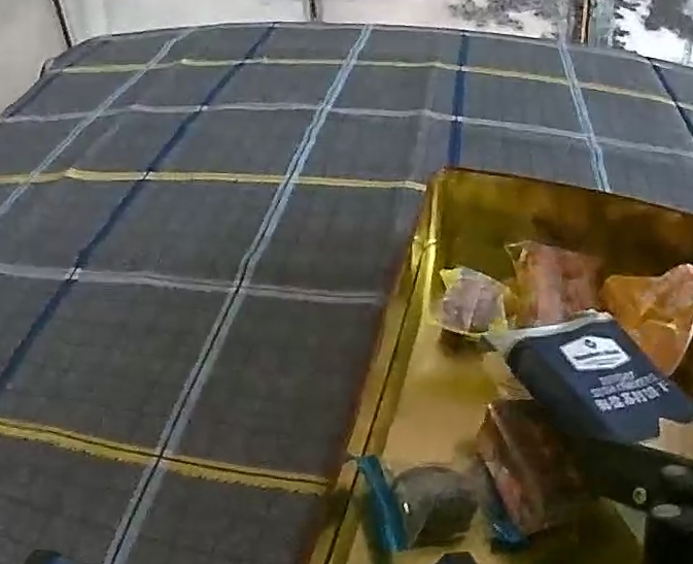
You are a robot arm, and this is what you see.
[request] So how far away from us is the spot at pixel (588, 168) in this picture? Measure in mm. Tell me briefly.
[reply] Roughly 420 millimetres.
[request] For my depth test, please say which of the spot at pixel (366, 453) and the spot at pixel (358, 270) is the farther object. Tell me briefly.
[reply] The spot at pixel (358, 270).
[request] Which would the camera see as farther away: the spot at pixel (119, 171) or the spot at pixel (87, 107)? Answer in a sentence.
[reply] The farther one is the spot at pixel (87, 107).
[request] Does the spot at pixel (282, 389) appear closer to the camera than the spot at pixel (465, 523) in this picture? Return a boolean.
[reply] false
[request] I'd like to know the distance between the spot at pixel (465, 523) and the spot at pixel (358, 270). Measure in mm. Tell me briefly.
[reply] Roughly 159 millimetres.
